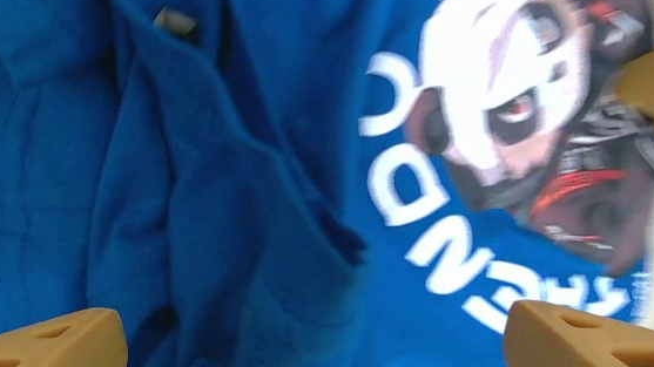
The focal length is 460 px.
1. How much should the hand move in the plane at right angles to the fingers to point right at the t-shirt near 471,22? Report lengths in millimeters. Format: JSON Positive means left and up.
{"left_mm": -61, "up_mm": 42}
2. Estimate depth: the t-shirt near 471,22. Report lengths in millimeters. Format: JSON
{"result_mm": 172}
